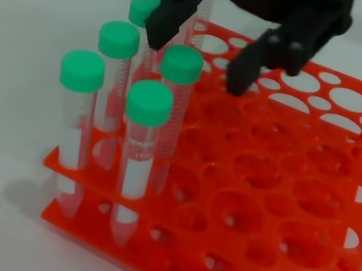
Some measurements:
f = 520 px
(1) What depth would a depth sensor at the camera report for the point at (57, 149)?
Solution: 27.5 cm
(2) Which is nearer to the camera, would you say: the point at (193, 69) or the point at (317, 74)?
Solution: The point at (193, 69)
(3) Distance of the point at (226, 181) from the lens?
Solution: 29.0 cm
